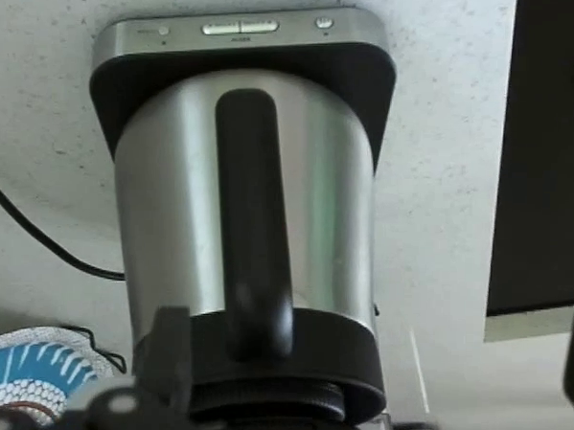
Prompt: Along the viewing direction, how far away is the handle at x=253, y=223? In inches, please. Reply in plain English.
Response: The handle at x=253, y=223 sits about 11.5 in away.

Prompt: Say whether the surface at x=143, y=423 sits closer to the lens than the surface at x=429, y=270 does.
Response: yes

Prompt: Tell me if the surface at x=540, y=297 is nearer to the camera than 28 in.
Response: no

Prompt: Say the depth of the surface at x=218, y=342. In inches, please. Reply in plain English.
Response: About 11.9 in.

